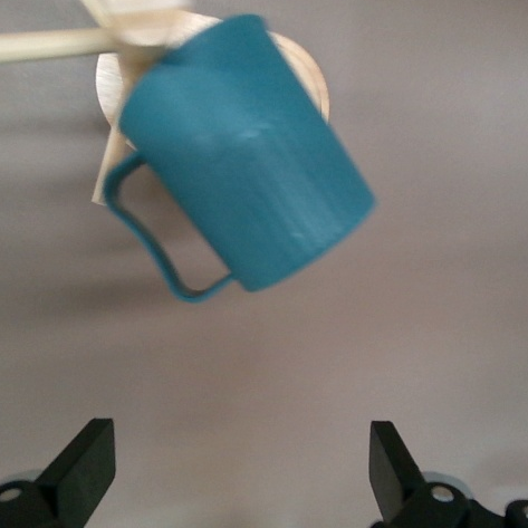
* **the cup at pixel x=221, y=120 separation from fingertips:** 4.5 in
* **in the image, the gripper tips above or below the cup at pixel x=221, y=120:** below
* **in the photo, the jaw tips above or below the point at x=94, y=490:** above
